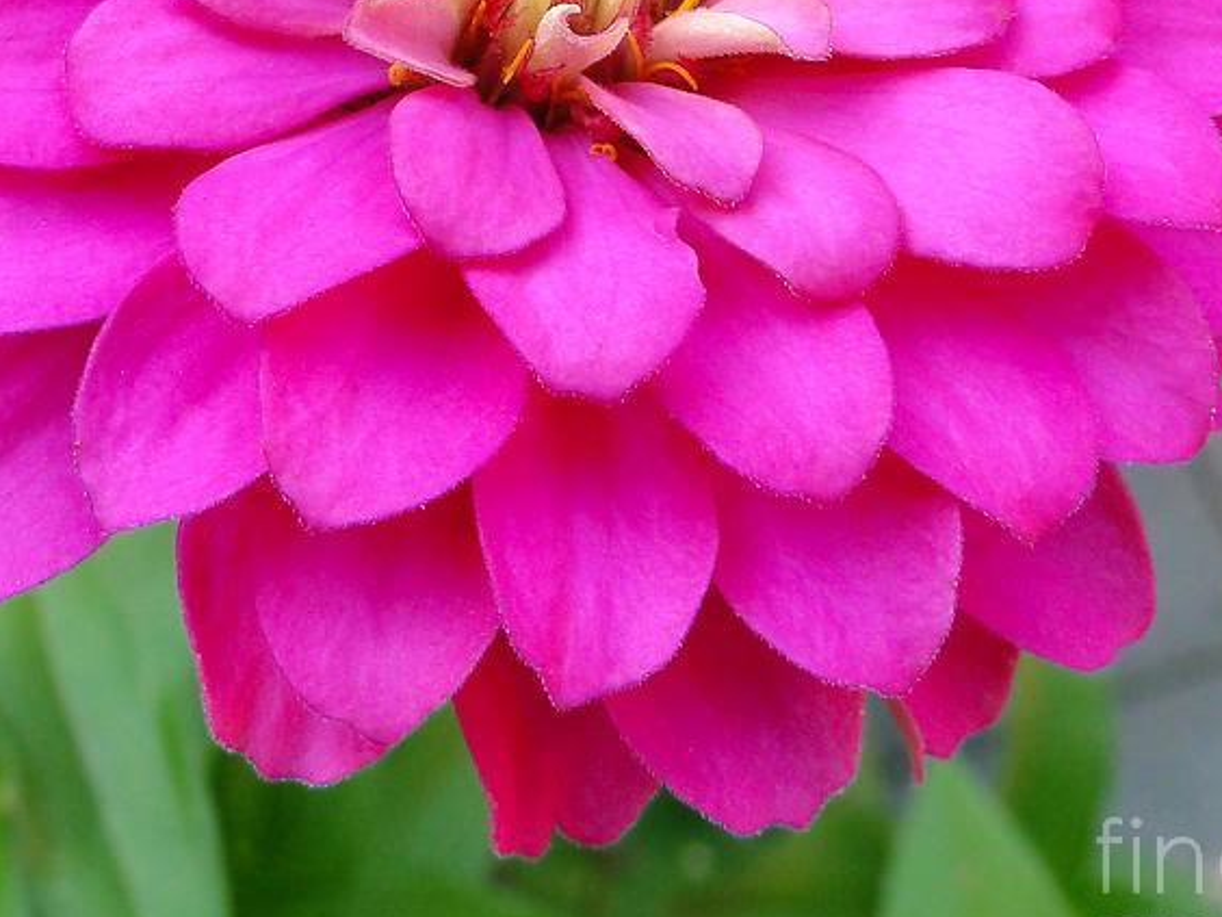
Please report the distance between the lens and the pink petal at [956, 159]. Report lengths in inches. 6.8 in.
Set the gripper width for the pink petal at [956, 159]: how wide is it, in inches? 0.5 in.
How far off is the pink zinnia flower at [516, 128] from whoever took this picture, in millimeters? 176 mm.
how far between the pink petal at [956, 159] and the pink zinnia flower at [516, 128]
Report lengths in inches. 1.1 in.
